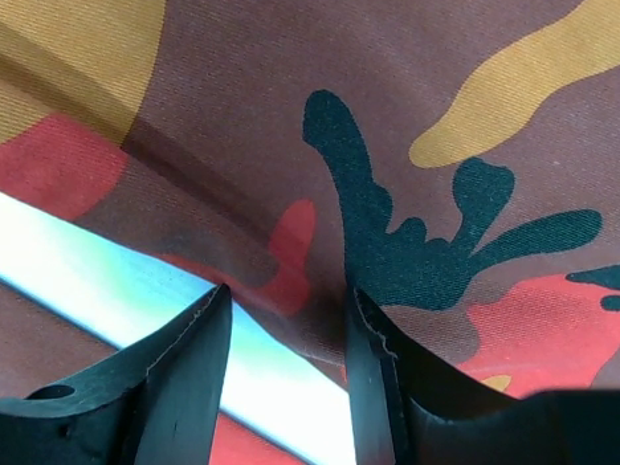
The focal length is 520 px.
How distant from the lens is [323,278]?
0.142m

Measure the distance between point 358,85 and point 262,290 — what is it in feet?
0.192

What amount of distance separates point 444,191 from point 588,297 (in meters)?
0.067

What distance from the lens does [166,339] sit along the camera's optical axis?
10.1 cm

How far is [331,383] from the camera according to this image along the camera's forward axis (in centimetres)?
17.1

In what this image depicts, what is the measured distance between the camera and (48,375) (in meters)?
0.153

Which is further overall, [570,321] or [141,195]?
[570,321]

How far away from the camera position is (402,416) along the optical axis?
62mm

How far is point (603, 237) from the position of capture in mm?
144

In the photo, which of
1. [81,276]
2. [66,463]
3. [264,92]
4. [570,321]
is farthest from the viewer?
[570,321]

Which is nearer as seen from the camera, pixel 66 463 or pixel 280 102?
pixel 66 463

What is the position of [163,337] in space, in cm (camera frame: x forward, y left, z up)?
(10.2, 2.9, -2.1)

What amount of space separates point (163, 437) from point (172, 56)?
0.239 ft

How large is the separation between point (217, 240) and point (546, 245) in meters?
0.090

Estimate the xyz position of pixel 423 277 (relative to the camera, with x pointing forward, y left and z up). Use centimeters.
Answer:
(14.5, -3.2, -1.3)

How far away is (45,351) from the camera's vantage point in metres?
0.147

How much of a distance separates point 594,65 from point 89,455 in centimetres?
12.4

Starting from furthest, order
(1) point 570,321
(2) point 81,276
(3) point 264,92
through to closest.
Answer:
(1) point 570,321
(2) point 81,276
(3) point 264,92

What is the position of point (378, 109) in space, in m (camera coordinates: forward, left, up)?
(0.118, -0.015, 0.028)

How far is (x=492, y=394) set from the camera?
75 millimetres

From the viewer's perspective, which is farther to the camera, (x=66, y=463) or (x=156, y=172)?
(x=156, y=172)

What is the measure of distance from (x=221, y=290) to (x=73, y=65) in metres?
0.065

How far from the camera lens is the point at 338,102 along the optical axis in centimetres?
11.6
